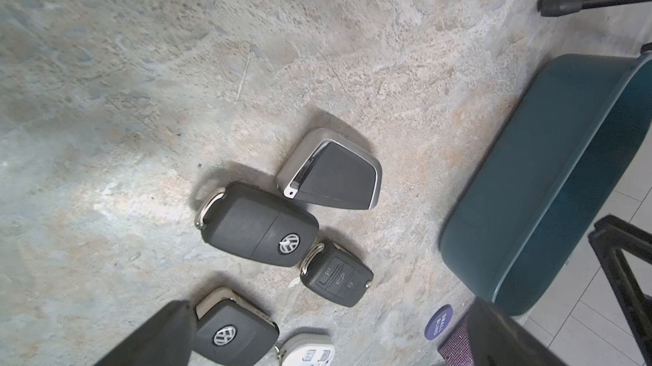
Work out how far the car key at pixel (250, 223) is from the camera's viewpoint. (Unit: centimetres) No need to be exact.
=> Somewhere near 15 cm.
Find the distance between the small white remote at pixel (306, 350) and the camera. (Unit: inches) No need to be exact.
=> Approximately 9 in.
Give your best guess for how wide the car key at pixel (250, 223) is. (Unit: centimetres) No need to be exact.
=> Around 3 cm across.
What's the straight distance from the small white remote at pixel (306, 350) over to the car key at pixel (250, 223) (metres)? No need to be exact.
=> 0.13 m or so.
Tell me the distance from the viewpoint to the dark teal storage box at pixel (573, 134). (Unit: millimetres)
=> Estimated at 226 mm.
